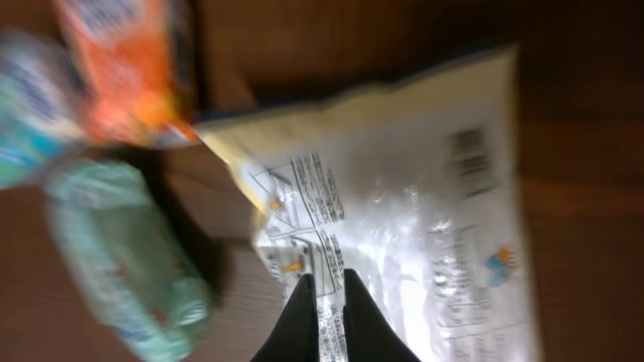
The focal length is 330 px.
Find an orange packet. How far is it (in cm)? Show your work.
Pixel: (126, 33)
Endpoints: (84, 74), (188, 67)
Apparent size = sqrt((188 - 84)^2 + (74 - 67)^2) = 104 px
Physical size: about 4.8 cm
Distance = focal length * physical size / apparent size = 330 * 4.8 / 104 = 15.2 cm
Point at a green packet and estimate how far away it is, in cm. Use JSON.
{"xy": [142, 285], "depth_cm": 15.9}
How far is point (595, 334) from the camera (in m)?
0.163
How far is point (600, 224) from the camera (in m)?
0.154
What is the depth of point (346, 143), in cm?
15.8
